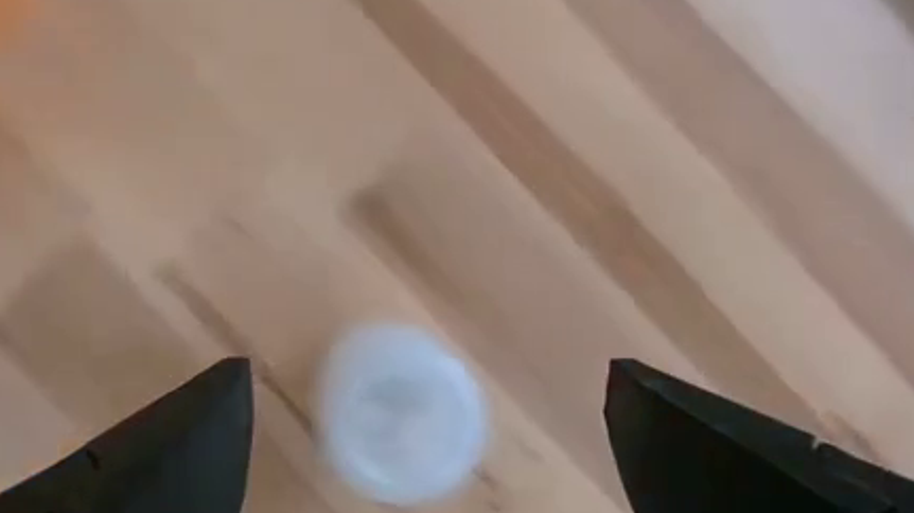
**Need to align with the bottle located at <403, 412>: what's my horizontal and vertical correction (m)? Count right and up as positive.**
-0.004, -0.015

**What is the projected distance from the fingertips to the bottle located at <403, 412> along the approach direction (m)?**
0.015

